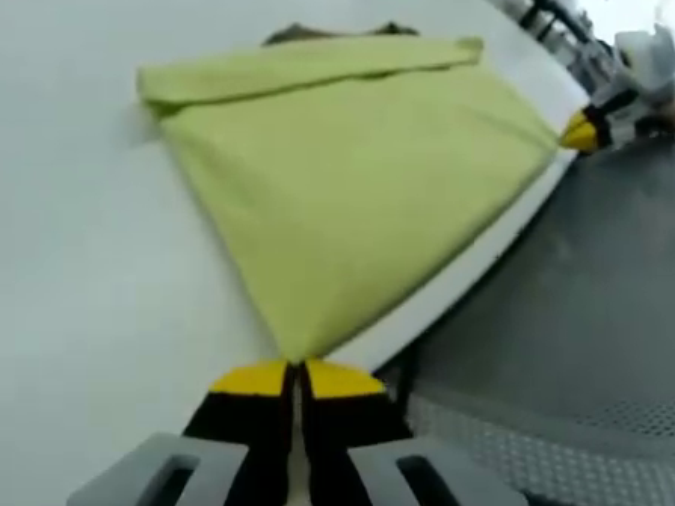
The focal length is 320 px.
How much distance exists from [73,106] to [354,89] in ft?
0.627

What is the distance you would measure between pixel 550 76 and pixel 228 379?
0.715 m

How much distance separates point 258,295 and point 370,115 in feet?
0.451

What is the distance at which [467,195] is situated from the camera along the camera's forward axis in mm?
194

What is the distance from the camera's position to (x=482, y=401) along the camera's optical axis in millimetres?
155

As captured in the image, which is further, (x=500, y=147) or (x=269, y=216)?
(x=500, y=147)

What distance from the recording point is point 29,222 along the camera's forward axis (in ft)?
0.338

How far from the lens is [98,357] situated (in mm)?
99

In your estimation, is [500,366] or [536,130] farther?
[536,130]

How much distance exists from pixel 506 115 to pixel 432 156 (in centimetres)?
14.5

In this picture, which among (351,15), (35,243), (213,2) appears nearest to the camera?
(35,243)

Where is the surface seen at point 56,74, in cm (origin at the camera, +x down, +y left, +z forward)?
(-12.6, 19.8, 13.6)

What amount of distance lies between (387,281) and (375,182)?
0.183 feet

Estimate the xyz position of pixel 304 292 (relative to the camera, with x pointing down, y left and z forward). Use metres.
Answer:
(0.017, 0.014, 0.136)

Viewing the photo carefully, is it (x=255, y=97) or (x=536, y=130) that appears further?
(x=536, y=130)

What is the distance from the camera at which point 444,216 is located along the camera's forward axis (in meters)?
0.180

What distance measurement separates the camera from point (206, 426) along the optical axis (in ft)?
0.229

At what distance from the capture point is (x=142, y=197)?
131 mm

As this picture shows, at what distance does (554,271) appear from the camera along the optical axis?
0.724 feet

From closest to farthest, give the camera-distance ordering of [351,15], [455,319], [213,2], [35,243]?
1. [35,243]
2. [455,319]
3. [213,2]
4. [351,15]

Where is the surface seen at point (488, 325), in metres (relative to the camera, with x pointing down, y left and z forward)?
(0.045, -0.092, 0.176)

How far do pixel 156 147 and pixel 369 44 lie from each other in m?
0.190

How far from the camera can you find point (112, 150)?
134 millimetres
